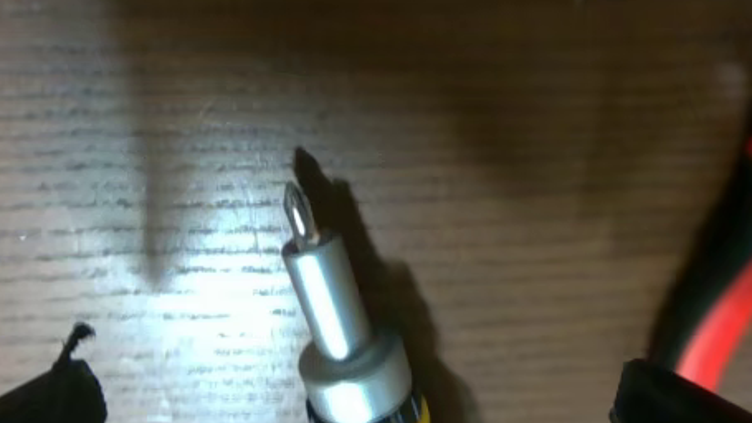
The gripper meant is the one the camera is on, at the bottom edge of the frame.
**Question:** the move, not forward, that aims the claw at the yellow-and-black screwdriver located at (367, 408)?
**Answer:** Right by 0.003 m, down by 0.007 m.

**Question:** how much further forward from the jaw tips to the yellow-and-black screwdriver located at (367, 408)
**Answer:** 0.006 m.

